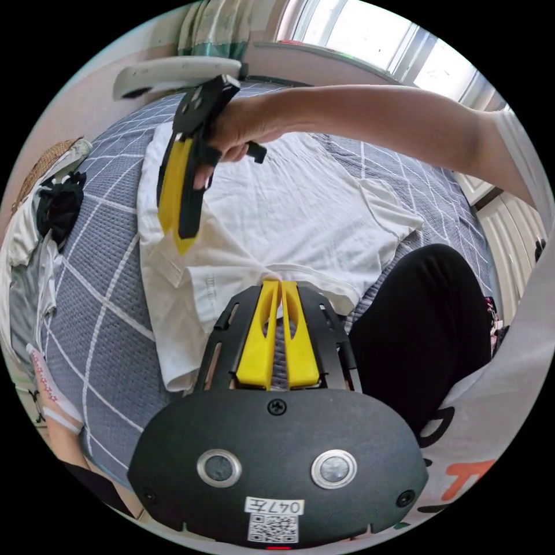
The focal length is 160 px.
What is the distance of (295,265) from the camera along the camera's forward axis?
248 mm

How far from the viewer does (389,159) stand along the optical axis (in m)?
0.46

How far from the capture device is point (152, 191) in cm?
22.9

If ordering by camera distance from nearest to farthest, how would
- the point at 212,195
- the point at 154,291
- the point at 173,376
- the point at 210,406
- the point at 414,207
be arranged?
the point at 210,406
the point at 173,376
the point at 154,291
the point at 212,195
the point at 414,207

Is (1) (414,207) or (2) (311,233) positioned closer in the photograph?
(2) (311,233)

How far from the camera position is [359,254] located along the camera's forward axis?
0.28m

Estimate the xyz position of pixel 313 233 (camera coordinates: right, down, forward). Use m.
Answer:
(0.060, -0.088, 0.279)

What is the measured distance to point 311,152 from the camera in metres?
0.36

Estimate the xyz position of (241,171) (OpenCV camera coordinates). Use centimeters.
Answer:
(-8.0, -23.2, 28.9)

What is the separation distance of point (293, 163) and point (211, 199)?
0.22 m

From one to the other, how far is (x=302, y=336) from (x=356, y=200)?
1.217 feet

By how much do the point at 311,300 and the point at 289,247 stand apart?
174 mm

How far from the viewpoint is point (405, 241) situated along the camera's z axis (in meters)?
0.33

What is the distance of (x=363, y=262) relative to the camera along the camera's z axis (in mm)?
280

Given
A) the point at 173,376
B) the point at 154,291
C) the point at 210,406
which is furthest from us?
the point at 154,291

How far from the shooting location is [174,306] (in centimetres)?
19.7

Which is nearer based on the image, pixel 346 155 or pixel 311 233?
pixel 311 233

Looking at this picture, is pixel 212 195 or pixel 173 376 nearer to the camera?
pixel 173 376

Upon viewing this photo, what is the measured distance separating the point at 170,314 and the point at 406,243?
50.1 cm

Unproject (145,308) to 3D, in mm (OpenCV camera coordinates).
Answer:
(-204, 39, 195)

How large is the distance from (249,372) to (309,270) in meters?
0.21

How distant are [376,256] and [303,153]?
1.076 feet

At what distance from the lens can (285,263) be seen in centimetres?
24.7
